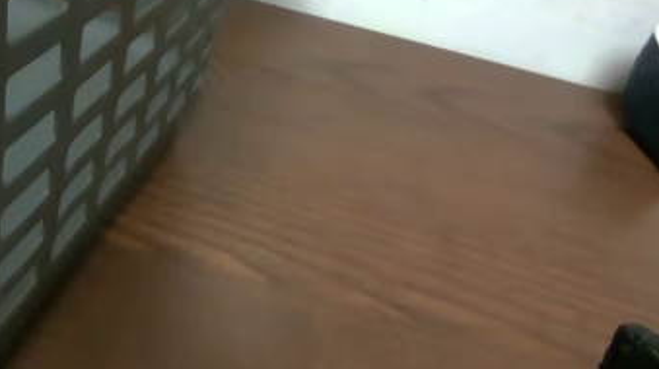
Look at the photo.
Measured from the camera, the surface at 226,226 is 34.6 cm away.
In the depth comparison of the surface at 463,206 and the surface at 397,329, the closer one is the surface at 397,329.
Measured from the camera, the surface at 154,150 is 36.1 cm away.
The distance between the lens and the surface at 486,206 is 42.0 cm.
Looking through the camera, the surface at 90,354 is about 26.8 cm away.
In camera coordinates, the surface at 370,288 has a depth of 33.7 cm.
